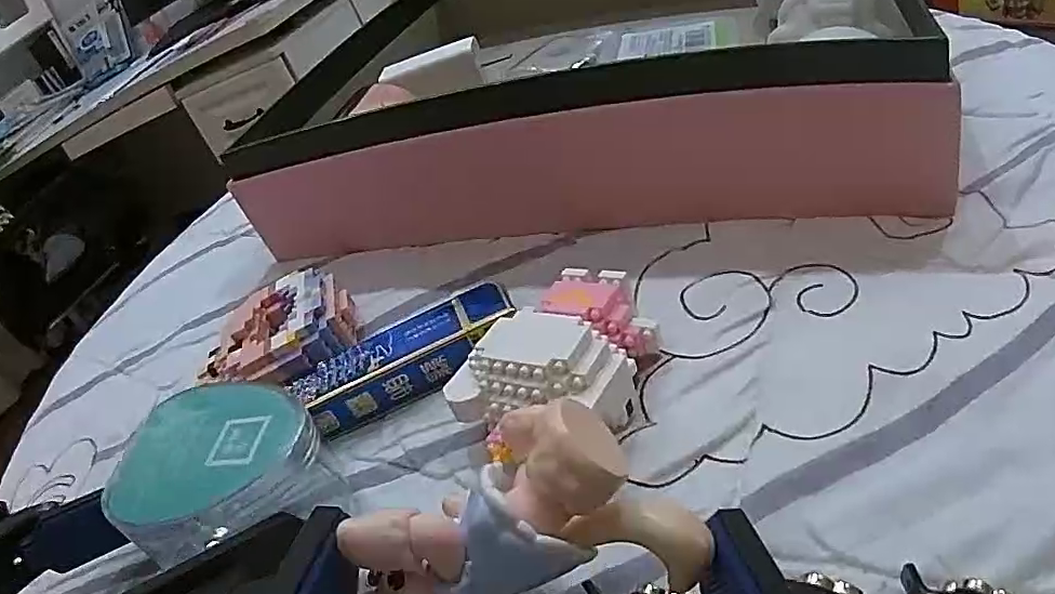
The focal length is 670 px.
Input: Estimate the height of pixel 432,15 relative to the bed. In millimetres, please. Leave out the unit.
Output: 34
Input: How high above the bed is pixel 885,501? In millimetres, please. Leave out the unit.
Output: 0
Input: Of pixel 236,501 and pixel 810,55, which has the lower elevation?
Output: pixel 236,501
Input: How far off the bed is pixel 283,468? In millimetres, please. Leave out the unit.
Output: 29
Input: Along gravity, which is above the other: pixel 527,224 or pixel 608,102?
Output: pixel 608,102
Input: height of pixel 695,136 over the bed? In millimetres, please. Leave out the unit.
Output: 29
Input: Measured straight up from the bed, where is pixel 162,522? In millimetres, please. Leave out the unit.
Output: 31
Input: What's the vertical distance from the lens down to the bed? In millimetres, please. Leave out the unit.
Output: 121
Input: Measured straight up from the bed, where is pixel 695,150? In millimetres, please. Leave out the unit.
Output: 25
